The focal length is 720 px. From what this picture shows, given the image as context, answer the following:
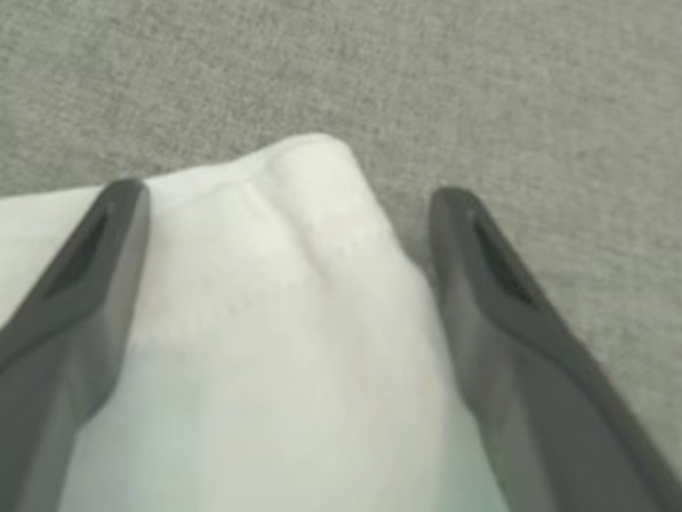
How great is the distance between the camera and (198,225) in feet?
0.33

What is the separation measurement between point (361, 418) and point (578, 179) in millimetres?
54

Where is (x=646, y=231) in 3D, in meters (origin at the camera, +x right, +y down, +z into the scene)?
(0.047, -0.004, 0.115)

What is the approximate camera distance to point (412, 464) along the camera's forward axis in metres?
0.09

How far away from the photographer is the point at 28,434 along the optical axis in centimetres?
6.9

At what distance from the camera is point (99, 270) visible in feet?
0.28

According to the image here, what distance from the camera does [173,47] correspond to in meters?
0.11

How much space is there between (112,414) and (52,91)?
47 millimetres

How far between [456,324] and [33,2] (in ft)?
0.26

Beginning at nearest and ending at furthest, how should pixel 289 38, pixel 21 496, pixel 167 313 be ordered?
pixel 21 496 < pixel 167 313 < pixel 289 38

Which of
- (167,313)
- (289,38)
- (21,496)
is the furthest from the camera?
(289,38)

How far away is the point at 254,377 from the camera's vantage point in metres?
0.09

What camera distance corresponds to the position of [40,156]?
0.311ft

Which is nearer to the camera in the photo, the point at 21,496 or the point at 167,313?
the point at 21,496

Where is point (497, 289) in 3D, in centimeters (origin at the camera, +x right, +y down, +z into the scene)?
(1.8, 0.4, 8.8)

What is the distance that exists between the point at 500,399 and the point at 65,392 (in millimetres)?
47

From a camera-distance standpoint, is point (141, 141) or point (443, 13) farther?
point (443, 13)

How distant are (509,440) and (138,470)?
0.04 m

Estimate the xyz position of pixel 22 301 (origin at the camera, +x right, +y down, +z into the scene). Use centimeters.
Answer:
(-3.6, 0.5, 7.9)

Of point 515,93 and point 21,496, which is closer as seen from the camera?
point 21,496

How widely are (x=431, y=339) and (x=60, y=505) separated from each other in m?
0.05

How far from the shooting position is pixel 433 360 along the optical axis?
9.5 cm

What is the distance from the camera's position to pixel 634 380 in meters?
0.10
